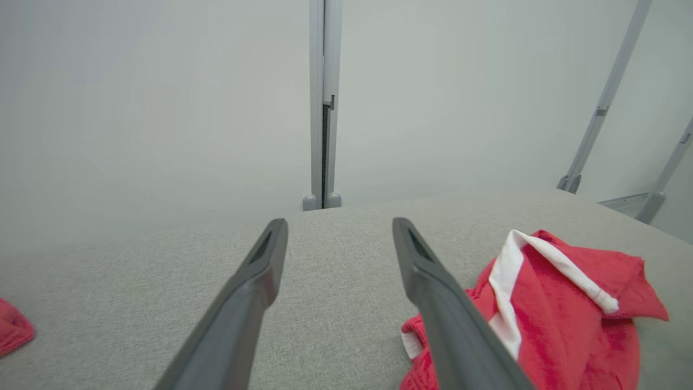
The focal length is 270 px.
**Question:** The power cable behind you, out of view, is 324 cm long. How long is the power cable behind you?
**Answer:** 324 cm

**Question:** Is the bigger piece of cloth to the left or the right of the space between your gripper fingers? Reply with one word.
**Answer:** Right

**Question:** What's the depth of the posts located at (606, 103) in this frame, in mm? Format: JSON
**Answer:** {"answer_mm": 911}

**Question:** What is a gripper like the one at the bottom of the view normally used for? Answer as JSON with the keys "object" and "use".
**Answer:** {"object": "gripper", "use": "grasping and holding things"}

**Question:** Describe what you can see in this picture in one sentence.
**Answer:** Two dark gripper fingers reach over a grey, fabric-like surface with a crumpled red and white cloth on the right, a bit of red cloth at the left edge, and pale panels with metal posts behind.

